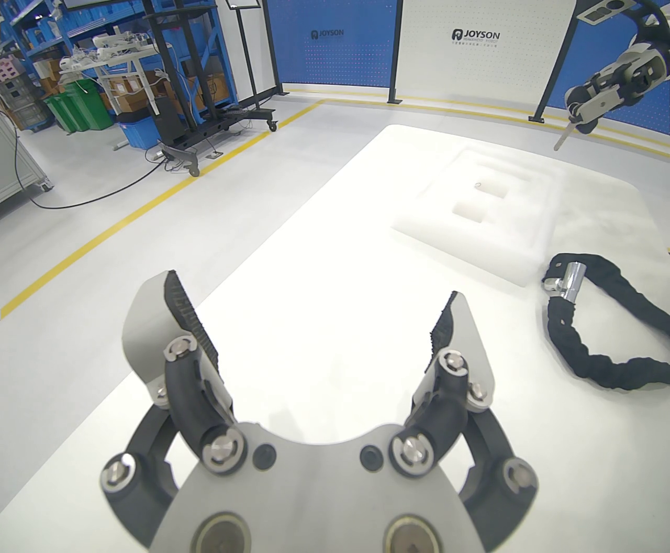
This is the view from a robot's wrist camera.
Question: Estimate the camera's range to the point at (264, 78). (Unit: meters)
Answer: About 3.02 meters from the camera.

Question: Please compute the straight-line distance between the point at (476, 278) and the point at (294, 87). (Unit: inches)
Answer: The distance is about 151 inches.

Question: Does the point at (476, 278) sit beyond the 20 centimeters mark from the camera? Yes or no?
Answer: yes

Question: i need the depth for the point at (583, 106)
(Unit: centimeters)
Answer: It's roughly 26 centimeters from the lens.

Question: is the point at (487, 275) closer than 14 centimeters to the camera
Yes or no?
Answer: no

